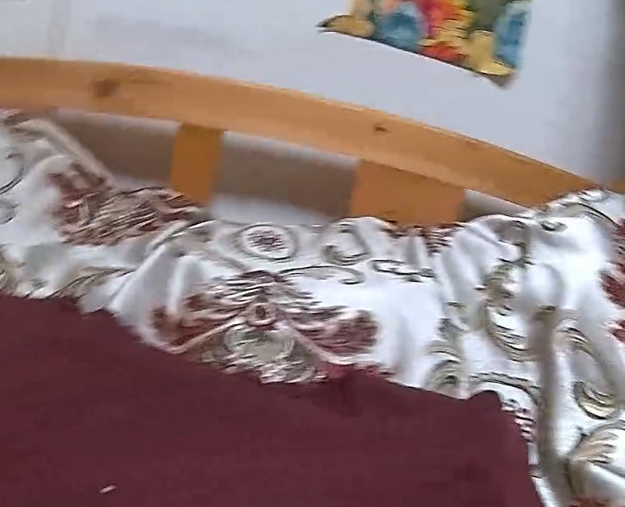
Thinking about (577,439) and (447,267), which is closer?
(577,439)

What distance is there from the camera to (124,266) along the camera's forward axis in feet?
1.408

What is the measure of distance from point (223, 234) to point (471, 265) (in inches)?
8.42

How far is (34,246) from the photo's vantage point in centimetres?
45.0

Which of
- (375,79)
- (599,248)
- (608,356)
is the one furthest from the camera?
(375,79)

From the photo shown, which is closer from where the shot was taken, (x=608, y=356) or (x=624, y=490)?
(x=624, y=490)

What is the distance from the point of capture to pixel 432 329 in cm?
38.1

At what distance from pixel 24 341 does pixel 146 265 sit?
5.22 inches

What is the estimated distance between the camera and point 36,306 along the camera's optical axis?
1.075 ft

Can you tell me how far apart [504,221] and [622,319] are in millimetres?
171

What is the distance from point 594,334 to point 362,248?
220 mm

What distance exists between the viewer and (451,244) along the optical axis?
0.508m

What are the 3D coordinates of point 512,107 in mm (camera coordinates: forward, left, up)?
(656, -235, 179)

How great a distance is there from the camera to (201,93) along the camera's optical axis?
0.569 m

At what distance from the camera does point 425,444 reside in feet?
0.911

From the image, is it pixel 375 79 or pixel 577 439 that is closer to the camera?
pixel 577 439

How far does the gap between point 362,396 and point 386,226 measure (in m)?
0.277

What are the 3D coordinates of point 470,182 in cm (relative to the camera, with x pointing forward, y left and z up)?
(59.8, -16.3, 7.8)

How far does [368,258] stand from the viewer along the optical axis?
1.650 ft

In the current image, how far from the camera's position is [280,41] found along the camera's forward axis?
2.062 ft

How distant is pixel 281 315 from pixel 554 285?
205mm

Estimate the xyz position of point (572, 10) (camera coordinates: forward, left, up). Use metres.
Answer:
(0.634, -0.321, 0.311)

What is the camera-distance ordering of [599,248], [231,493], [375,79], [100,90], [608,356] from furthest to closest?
[375,79]
[100,90]
[599,248]
[608,356]
[231,493]
